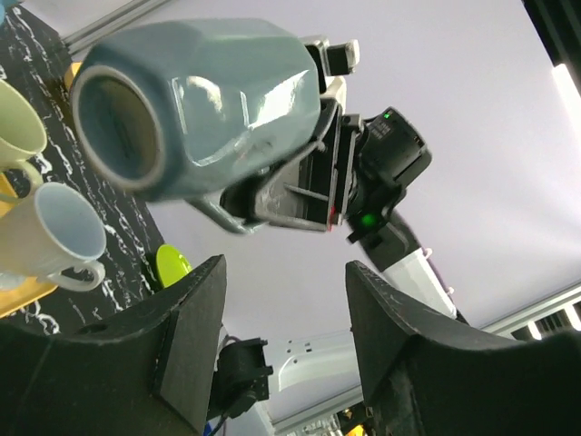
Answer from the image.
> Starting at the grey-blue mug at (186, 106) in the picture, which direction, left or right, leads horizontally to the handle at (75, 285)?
left
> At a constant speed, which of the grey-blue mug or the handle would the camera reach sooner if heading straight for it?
the grey-blue mug
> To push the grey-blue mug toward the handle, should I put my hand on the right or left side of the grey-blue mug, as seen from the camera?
right
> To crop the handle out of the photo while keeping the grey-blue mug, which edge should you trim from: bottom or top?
bottom
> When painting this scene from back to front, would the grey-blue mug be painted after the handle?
yes
